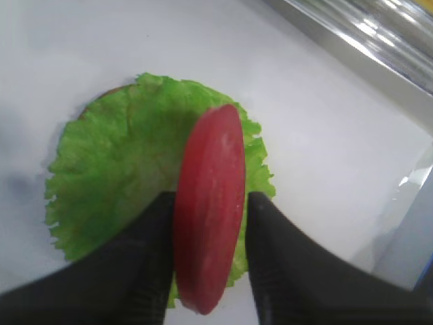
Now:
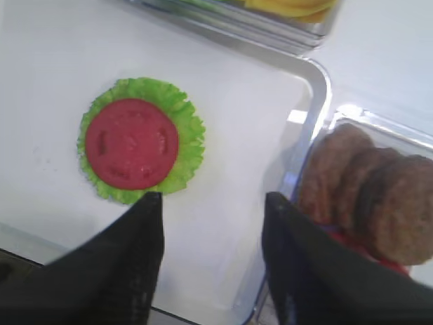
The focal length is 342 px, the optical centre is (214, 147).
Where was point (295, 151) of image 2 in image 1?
[395, 242]
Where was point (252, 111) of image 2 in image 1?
[348, 169]
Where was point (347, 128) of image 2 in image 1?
out of view
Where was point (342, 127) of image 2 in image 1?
out of view
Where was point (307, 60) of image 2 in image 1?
out of view
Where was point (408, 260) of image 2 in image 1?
out of view
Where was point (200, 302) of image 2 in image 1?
out of view
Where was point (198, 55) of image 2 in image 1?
[289, 58]
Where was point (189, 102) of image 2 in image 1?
[260, 141]
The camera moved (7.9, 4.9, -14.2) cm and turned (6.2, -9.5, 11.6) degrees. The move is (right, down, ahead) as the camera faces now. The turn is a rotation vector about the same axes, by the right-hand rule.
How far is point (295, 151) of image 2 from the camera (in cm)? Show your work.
In image 1: (395, 242)
Lens distortion: small
Without the rotation = (395, 242) rotated by (-6.2, 9.5, -11.6) degrees = (506, 246)
Disparity in x = 506 − 295 = 211 px
Pixels from centre = 506 − 214 = 292 px
Depth = (focal length × move right − pixels from centre × move ahead) ÷ disparity = (342 × 7.9 − 292 × (-14.2)) ÷ 211 = (2701.8 − (-4146.4)) ÷ 211 = 6848.2 ÷ 211 = 32.5 cm
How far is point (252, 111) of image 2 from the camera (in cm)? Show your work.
In image 1: (348, 169)
Lens distortion: small
Without the rotation = (348, 169) rotated by (-6.2, 9.5, -11.6) degrees = (426, 174)
Disparity in x = 426 − 252 = 174 px
Pixels from centre = 426 − 214 = 212 px
Depth = (focal length × move right − pixels from centre × move ahead) ÷ disparity = (342 × 7.9 − 212 × (-14.2)) ÷ 174 = (2701.8 − (-3010.4)) ÷ 174 = 5712.2 ÷ 174 = 32.8 cm
